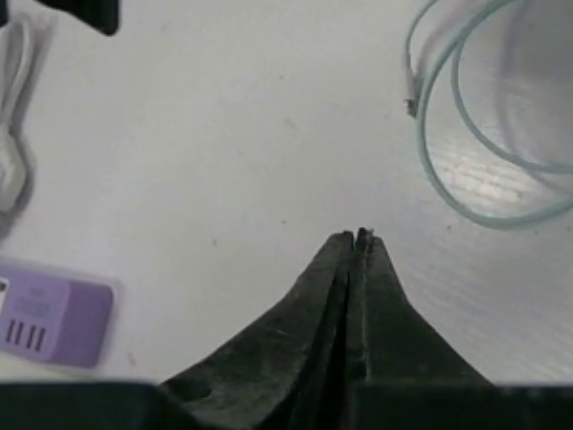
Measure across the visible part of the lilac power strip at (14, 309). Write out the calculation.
Physical size: about 4.8 cm
Opposite edges: (6, 350), (24, 268)
Size in pixels = sqrt((24 - 6)^2 + (350 - 268)^2) = 84 px
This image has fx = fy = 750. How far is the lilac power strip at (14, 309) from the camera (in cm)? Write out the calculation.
Distance = focal length * physical size / size in pixels = 750 * 4.8 / 84 = 42.9 cm
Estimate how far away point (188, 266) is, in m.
0.419
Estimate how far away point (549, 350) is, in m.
0.297
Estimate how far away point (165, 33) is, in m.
0.492
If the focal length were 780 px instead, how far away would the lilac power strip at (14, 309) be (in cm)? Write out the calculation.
Distance = focal length * physical size / size in pixels = 780 * 4.8 / 84 = 44.6 cm
